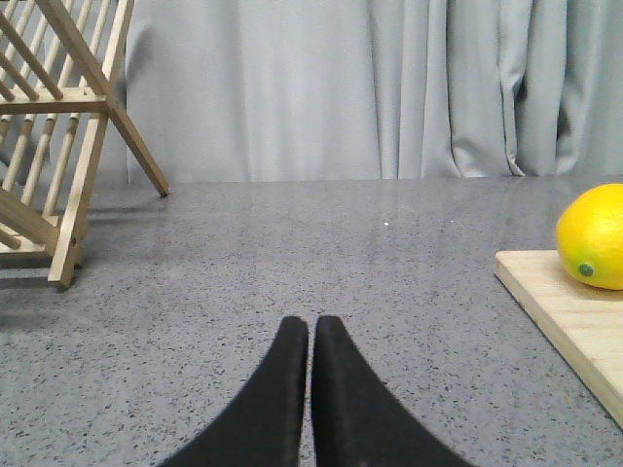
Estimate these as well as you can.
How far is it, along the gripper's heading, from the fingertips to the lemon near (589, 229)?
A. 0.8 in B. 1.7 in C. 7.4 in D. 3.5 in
C.
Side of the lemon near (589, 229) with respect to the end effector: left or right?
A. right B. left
A.
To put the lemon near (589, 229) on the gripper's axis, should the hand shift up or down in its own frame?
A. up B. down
B.
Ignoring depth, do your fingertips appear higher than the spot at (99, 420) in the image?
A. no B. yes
B.
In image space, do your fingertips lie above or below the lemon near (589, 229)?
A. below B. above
A.
